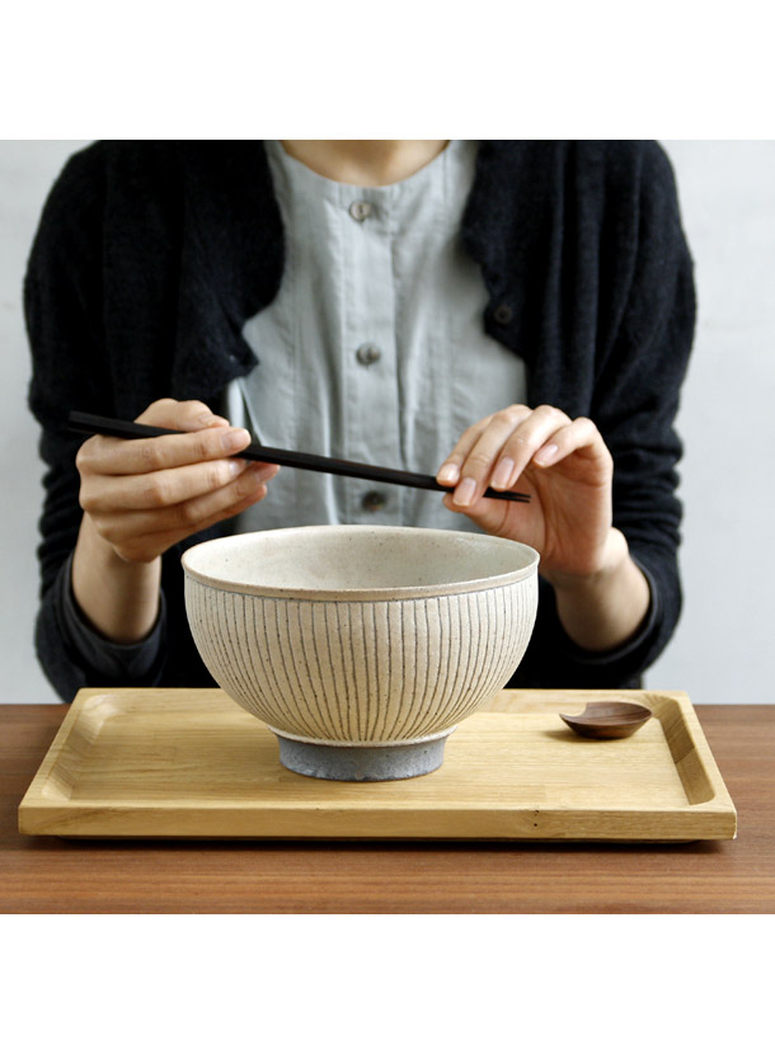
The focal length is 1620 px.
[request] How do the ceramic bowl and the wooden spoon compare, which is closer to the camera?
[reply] Out of the ceramic bowl and the wooden spoon, closest to the camera is the ceramic bowl.
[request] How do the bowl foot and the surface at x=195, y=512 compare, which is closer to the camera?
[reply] Out of the bowl foot and the surface at x=195, y=512, closest to the camera is the bowl foot.
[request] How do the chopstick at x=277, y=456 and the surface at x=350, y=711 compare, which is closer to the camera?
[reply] Out of the chopstick at x=277, y=456 and the surface at x=350, y=711, closest to the camera is the surface at x=350, y=711.
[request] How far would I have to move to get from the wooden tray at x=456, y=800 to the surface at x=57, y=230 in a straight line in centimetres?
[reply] The real-world distance between the wooden tray at x=456, y=800 and the surface at x=57, y=230 is approximately 57 cm.
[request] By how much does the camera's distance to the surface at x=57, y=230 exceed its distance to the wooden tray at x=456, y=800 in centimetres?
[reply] Measured from the camera, the surface at x=57, y=230 sits behind the wooden tray at x=456, y=800 by 40 cm.
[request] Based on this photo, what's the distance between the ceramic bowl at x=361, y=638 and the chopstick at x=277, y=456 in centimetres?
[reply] The segment joining the ceramic bowl at x=361, y=638 and the chopstick at x=277, y=456 has a length of 16 cm.
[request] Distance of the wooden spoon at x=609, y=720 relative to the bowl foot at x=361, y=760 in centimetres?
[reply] A string stretched from the bowl foot at x=361, y=760 to the wooden spoon at x=609, y=720 would measure 14 cm.
